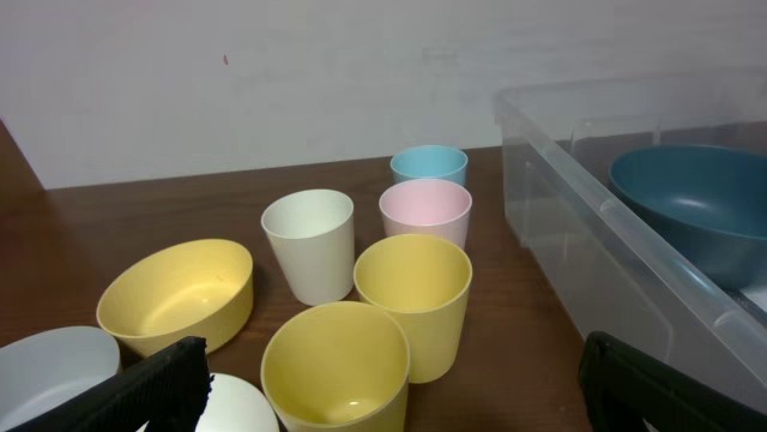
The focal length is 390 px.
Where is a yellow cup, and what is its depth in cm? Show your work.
Position in the image: (414, 268)
Edges: (391, 237), (457, 350)
Span in the image = √((457 - 391)² + (350 - 237)²) = 131 px
Real span ≈ 9.0 cm
Depth = focal length · real span / span in the image = 390 · 9.0 / 131 = 26.8 cm
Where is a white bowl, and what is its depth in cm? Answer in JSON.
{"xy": [62, 360], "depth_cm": 28.9}
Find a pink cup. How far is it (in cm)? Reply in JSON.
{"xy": [424, 204], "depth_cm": 35.6}
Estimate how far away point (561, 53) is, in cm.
54.1
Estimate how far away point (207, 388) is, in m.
0.10
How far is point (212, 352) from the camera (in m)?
0.31
